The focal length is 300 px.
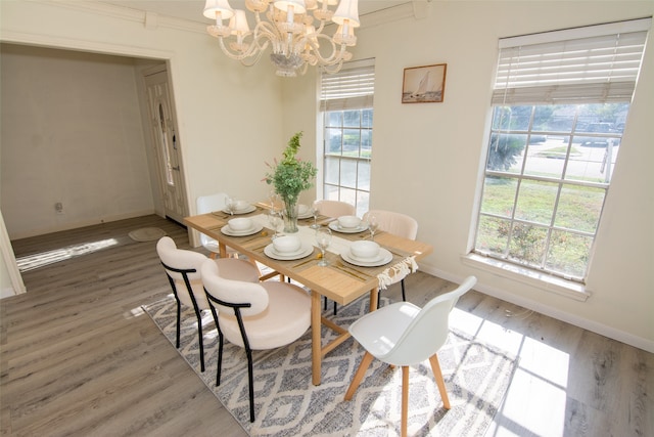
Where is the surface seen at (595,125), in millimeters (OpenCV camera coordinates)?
(1916, -664, 2170)

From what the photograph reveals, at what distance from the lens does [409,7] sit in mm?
2760

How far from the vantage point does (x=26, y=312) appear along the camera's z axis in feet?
8.46

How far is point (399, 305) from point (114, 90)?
5.24 meters

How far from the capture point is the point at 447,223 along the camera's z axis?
2.99 meters

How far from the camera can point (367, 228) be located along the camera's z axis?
7.29ft

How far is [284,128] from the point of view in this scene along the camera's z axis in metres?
4.39

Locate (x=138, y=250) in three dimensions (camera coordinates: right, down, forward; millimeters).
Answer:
(-2368, 398, 3816)

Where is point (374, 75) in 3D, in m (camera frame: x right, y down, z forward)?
(0.50, -1.51, 3.21)

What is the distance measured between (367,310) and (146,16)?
3495 mm

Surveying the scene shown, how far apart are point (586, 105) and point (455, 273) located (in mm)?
1715

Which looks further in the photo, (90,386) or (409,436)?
(90,386)

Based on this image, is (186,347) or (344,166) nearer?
(186,347)

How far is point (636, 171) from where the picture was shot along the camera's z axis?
2.00 meters

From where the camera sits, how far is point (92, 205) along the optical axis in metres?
4.70

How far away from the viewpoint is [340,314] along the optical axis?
254cm

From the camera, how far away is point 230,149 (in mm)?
3971

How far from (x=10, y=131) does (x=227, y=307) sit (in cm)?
463

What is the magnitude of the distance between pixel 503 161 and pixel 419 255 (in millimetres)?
1455

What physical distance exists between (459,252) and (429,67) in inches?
69.1

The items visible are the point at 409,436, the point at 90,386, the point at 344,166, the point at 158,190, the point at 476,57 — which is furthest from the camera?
the point at 158,190

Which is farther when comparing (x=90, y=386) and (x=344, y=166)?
(x=344, y=166)

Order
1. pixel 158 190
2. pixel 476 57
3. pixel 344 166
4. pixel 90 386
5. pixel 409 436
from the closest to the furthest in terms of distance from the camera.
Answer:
pixel 409 436, pixel 90 386, pixel 476 57, pixel 344 166, pixel 158 190
